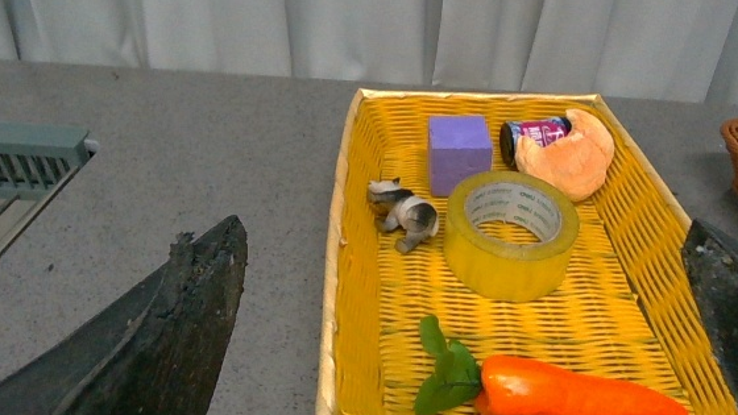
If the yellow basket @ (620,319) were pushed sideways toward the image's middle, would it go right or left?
left
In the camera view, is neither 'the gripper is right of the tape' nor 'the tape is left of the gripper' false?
no
